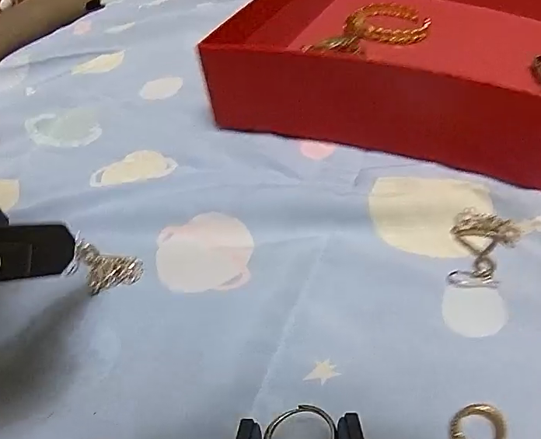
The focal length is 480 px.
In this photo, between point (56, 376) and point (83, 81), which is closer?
point (56, 376)

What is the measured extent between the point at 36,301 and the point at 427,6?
0.351m

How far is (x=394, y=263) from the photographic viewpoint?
0.573 feet

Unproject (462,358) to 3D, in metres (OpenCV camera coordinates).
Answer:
(0.063, 0.044, 0.143)

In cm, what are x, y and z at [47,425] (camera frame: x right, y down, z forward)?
(-8.0, 6.9, 14.4)

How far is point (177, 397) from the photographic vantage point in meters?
0.147

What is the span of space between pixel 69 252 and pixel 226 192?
0.080m

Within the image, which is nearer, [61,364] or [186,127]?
[61,364]

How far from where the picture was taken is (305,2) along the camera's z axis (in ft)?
1.048

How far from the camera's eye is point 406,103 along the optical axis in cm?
19.5

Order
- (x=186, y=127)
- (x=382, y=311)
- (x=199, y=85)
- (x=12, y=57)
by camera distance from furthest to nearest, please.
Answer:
(x=12, y=57) > (x=199, y=85) > (x=186, y=127) > (x=382, y=311)

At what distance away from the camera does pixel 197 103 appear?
0.276m

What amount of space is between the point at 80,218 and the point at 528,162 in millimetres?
206

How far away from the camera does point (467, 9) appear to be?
34.8 cm

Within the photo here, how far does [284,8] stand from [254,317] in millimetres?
217

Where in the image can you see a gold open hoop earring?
[479, 433]

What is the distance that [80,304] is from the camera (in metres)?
0.181

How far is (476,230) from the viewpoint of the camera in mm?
179
